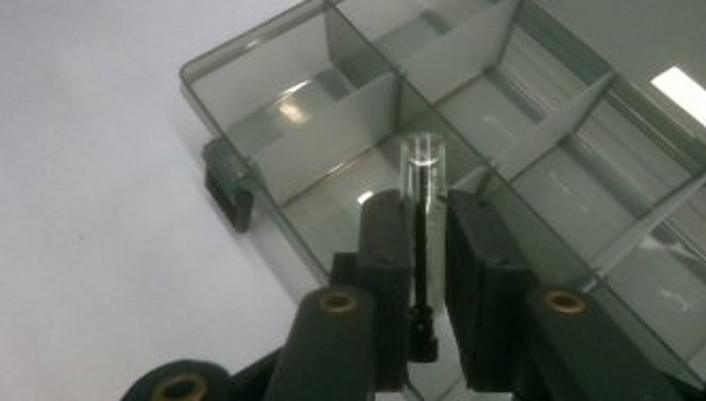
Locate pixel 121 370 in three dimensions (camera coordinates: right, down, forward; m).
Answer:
(-0.081, 0.060, 0.167)

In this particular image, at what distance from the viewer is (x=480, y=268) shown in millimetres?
71

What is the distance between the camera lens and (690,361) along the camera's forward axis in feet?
0.526

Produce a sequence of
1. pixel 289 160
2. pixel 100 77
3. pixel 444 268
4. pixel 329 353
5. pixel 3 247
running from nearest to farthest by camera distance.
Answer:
1. pixel 329 353
2. pixel 444 268
3. pixel 289 160
4. pixel 3 247
5. pixel 100 77

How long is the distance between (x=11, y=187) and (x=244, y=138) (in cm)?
9.7

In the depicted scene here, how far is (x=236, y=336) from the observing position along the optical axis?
0.560 ft

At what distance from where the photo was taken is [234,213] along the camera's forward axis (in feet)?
0.562

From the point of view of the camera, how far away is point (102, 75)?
0.222 meters

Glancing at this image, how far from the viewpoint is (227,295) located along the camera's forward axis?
177mm

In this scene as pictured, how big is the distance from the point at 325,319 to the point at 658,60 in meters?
0.232

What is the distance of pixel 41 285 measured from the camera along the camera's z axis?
0.594ft

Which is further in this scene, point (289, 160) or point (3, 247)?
point (3, 247)

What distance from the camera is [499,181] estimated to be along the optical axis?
148 millimetres

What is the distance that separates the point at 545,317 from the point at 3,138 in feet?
0.772

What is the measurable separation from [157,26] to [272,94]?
77 mm

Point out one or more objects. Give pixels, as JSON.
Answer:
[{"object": "small clear tube", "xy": [420, 170]}]

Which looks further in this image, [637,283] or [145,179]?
[145,179]

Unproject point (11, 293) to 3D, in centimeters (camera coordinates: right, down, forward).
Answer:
(-12.8, 3.5, 18.0)
